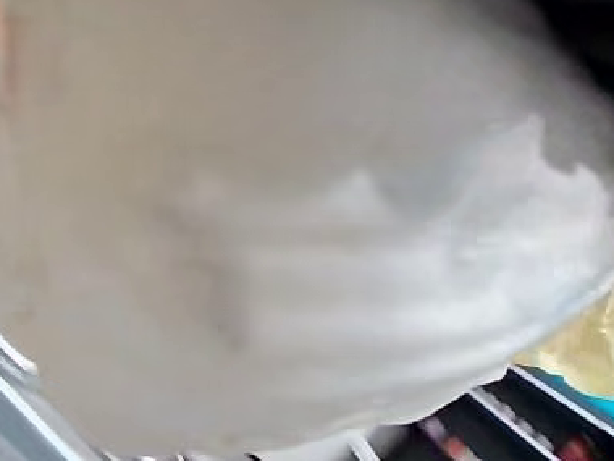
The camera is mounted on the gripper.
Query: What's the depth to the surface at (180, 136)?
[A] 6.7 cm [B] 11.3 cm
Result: A
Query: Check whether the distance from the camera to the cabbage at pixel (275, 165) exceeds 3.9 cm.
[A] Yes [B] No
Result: A
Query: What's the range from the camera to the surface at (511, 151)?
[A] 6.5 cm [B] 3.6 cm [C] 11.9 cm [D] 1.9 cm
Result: A
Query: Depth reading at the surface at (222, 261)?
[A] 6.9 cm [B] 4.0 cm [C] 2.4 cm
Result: A
